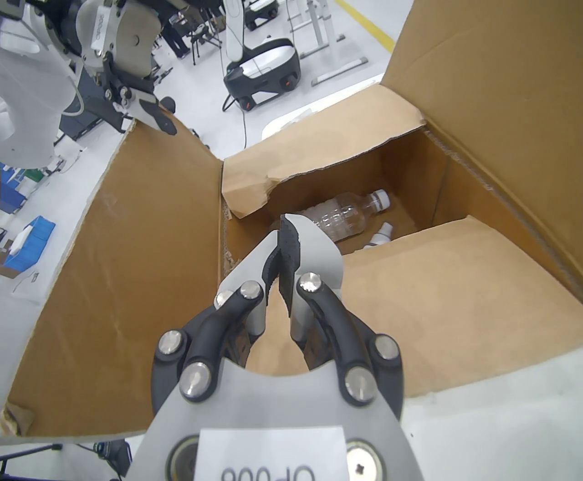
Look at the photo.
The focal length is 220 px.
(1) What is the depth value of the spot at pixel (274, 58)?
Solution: approx. 5.7 feet
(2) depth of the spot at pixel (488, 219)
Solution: approx. 0.5 feet
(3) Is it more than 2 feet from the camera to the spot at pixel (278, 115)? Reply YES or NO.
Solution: YES
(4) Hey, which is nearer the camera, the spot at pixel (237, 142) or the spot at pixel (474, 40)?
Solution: the spot at pixel (474, 40)
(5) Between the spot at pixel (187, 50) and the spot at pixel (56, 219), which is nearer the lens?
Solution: the spot at pixel (56, 219)
